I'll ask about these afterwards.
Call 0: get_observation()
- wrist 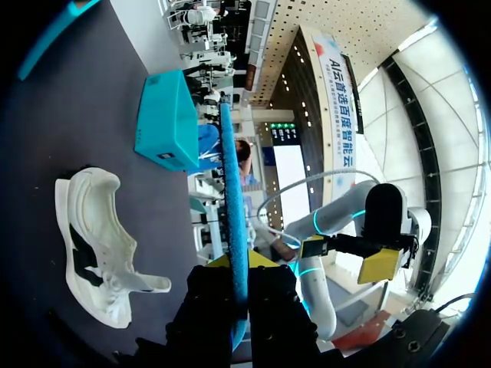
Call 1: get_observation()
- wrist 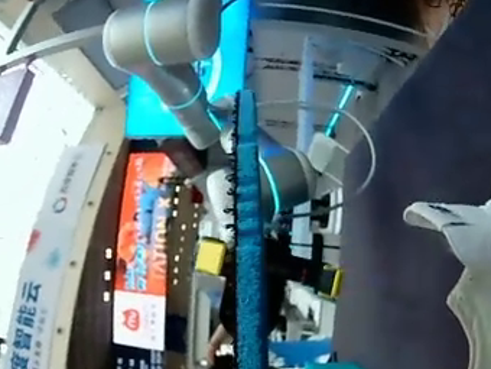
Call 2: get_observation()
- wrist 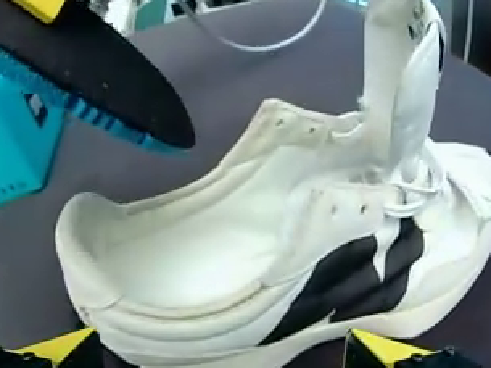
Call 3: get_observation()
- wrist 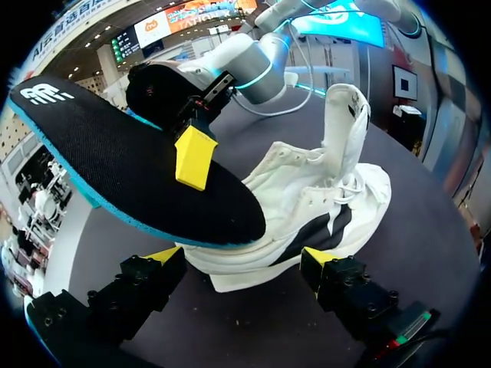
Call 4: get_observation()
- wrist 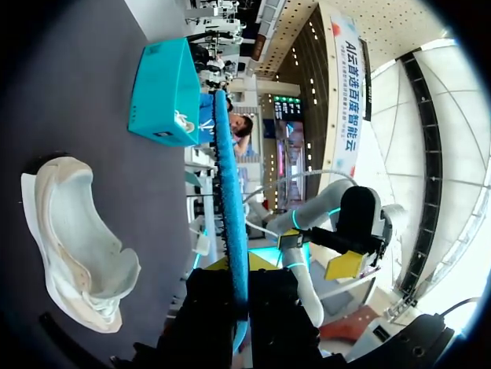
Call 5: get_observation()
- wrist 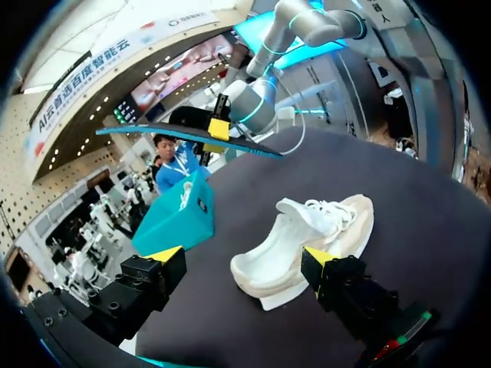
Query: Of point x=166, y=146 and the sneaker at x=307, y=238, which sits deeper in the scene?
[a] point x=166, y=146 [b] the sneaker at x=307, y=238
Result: [a]
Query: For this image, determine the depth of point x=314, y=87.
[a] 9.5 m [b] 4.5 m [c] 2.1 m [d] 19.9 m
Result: [c]
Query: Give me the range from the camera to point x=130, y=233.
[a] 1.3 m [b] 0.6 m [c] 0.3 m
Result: [a]
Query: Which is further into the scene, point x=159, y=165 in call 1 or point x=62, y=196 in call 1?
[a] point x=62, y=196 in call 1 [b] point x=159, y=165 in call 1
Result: [b]
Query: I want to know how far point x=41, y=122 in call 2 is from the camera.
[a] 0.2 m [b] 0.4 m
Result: [b]
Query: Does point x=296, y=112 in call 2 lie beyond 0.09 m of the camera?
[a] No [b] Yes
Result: [b]
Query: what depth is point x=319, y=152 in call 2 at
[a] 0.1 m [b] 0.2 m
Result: [b]
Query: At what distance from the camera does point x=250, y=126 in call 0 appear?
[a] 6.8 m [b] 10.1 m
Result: [a]
